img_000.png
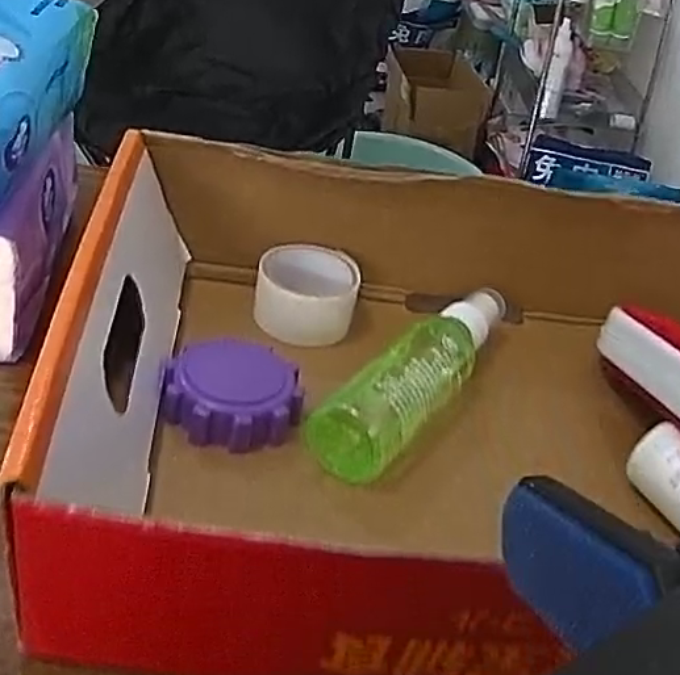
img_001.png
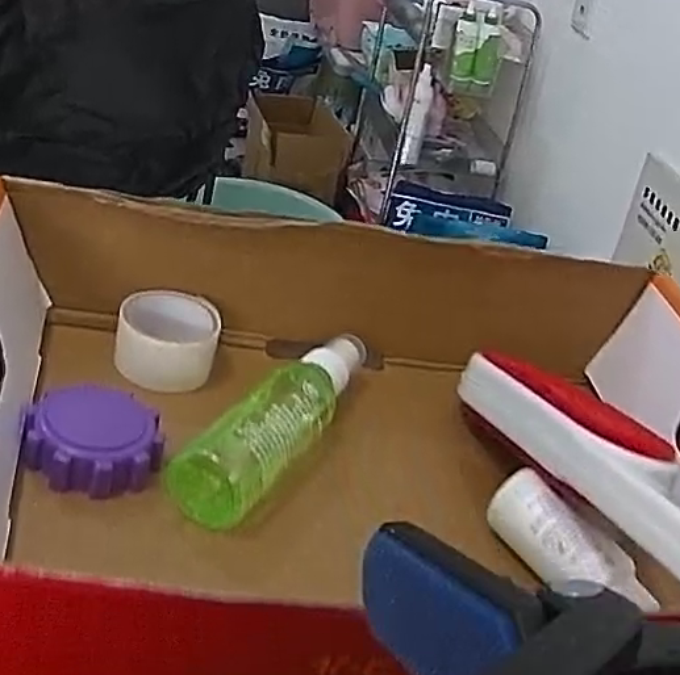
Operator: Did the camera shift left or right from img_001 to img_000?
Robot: left
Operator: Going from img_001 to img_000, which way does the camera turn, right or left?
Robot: left
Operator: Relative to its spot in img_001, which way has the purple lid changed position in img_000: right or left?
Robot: right
